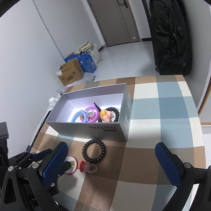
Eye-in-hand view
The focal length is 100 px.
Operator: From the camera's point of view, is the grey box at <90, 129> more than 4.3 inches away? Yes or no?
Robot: Yes
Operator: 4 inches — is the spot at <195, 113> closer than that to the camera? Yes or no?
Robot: No
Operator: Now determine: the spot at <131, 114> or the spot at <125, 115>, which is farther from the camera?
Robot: The spot at <131, 114>
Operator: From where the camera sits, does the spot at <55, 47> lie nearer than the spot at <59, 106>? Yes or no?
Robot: No
